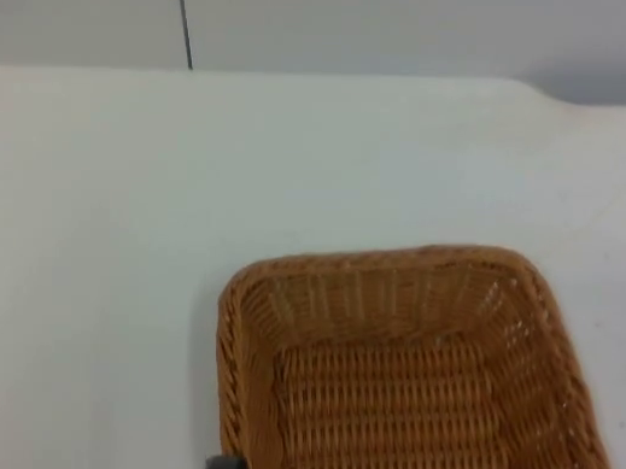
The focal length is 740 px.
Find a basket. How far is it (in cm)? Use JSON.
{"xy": [385, 263], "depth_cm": 44.4}
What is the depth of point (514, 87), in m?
0.62
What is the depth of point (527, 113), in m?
0.60
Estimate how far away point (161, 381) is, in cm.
47.1
